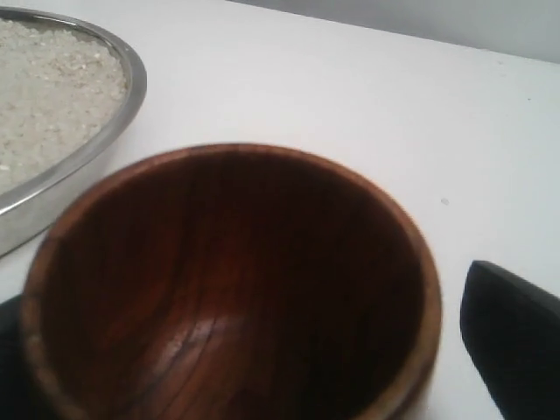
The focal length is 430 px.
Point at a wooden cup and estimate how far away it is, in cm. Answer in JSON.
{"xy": [224, 282], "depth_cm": 11.9}
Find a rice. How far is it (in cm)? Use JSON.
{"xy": [63, 82], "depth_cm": 22.0}
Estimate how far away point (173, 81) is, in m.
0.292
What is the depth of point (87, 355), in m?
0.087
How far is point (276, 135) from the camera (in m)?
0.250
